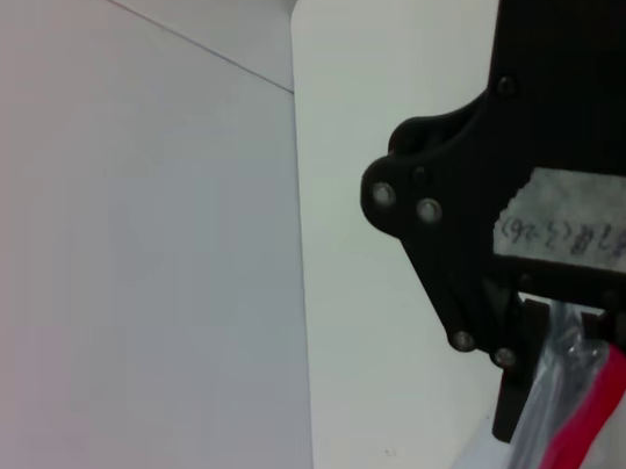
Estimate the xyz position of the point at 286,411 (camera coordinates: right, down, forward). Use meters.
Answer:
(-0.009, 0.059, 0.235)

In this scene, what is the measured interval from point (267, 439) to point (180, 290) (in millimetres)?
55

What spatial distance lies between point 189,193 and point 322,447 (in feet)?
0.305

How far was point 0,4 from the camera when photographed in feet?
0.690

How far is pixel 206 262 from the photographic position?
23.0 cm

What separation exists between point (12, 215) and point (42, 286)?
0.069 feet

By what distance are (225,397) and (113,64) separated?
113mm

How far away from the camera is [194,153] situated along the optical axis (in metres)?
0.239

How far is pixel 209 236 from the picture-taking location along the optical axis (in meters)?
0.234

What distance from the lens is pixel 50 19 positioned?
0.720 feet

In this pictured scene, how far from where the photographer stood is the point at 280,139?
268 mm

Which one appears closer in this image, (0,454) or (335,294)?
(0,454)

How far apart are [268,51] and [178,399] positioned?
140mm

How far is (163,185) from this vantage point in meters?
0.228

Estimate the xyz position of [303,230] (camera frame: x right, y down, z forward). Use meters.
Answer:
(-0.003, -0.001, 0.257)

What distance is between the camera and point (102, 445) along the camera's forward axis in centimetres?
19.2

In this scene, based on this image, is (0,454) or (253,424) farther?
(253,424)

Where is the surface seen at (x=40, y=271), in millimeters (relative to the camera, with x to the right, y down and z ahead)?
(-75, 10, 194)

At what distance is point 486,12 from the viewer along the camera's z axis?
0.615ft

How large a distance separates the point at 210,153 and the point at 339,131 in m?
0.045

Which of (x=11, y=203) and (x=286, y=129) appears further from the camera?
(x=286, y=129)
